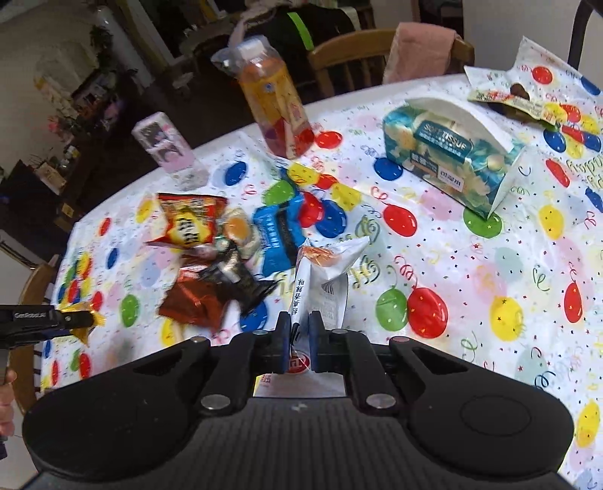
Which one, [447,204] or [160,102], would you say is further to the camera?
[160,102]

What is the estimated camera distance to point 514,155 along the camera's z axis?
0.713ft

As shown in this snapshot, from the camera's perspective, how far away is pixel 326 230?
12.88 inches

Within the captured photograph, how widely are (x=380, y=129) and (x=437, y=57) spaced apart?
1.326ft

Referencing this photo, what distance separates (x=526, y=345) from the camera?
0.645ft

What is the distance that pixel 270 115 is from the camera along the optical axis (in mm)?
341

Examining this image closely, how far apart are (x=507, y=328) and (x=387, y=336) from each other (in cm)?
12.5

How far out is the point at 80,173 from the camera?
2.097 metres

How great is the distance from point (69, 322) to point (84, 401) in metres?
0.247

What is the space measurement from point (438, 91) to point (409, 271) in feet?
1.200

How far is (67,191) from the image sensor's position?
6.200 feet

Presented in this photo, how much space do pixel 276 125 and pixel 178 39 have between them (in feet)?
15.758

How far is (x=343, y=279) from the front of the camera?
168 millimetres

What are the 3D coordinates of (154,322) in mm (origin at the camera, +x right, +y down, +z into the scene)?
(-196, 97, 340)

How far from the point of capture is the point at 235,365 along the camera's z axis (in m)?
0.072

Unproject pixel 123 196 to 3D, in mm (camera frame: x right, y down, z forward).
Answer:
(-384, -120, 527)

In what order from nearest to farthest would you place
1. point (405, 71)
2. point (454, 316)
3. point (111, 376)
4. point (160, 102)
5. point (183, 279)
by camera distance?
point (111, 376), point (454, 316), point (183, 279), point (405, 71), point (160, 102)

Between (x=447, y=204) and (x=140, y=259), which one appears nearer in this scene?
(x=447, y=204)

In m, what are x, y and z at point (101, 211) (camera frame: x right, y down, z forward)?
(-0.455, -0.093, 0.535)

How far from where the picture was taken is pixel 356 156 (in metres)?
0.373

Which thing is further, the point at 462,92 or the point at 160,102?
the point at 160,102

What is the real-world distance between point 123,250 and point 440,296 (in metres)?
0.489

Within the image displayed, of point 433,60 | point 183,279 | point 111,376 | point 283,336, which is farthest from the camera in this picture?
point 433,60
